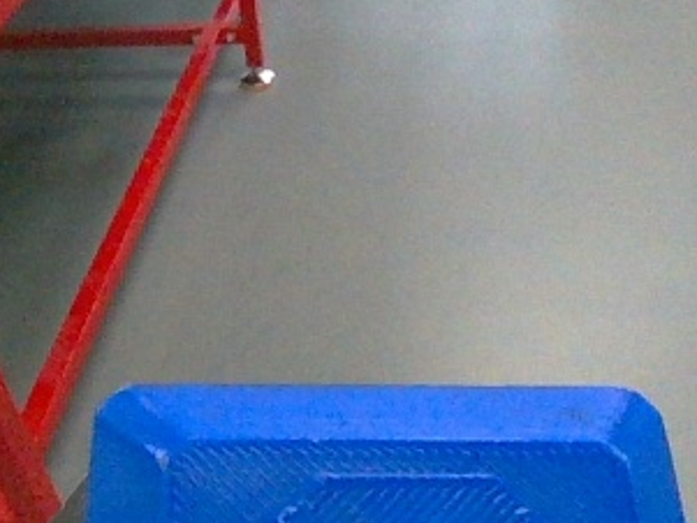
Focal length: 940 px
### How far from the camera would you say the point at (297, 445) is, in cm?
About 6.6 cm from the camera.

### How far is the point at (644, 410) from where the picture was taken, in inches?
About 2.9 in from the camera.

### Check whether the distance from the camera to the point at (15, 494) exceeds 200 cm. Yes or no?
no

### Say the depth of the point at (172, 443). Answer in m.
0.069 m or so.

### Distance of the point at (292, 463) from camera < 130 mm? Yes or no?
yes

